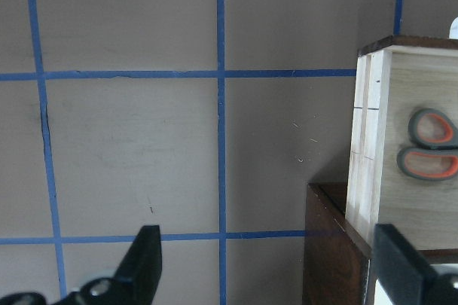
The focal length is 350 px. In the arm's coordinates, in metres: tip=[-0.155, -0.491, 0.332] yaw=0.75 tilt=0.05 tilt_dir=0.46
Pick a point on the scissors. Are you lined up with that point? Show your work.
Scissors: at (447, 149)
Where the gripper would land: (236, 144)
Gap right in the image ≈ 0.230 m
Gap up in the image ≈ 0.010 m
Image right, in the arm's axes = (cos(yaw), sin(yaw)) = (cos(0.75), sin(0.75)) = (0.732, 0.682)
Image up, in the arm's axes = (-sin(yaw), cos(yaw)) = (-0.682, 0.732)
Move = gap right × image right + gap up × image up = 0.230 × (0.732, 0.682) + 0.010 × (-0.682, 0.732) = (0.162, 0.164) m
New position = tip + move = (-0.155, -0.491) + (0.162, 0.164) = (0.007, -0.327) m
Distance to move = √(0.162² + 0.164²) = 0.231 m
Lined up (within 0.02 m)? 0.231 ≥ 0.02, so no
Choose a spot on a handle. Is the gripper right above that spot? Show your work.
Handle: at (432, 165)
Where the gripper would land: (236, 144)
Gap right in the image ≈ 0.213 m
Gap up in the image ≈ -0.008 m
Image right, in the arm's axes = (cos(yaw), sin(yaw)) = (cos(0.75), sin(0.75)) = (0.732, 0.682)
Image up, in the arm's axes = (-sin(yaw), cos(yaw)) = (-0.682, 0.732)
Move = gap right × image right + gap up × image up = 0.213 × (0.732, 0.682) + (-0.008) × (-0.682, 0.732) = (0.161, 0.139) m
New position = tip + move = (-0.155, -0.491) + (0.161, 0.139) = (0.006, -0.352) m
Distance to move = √(0.161² + 0.139²) = 0.213 m
Lined up (within 0.02 m)? 0.213 ≥ 0.02, so no
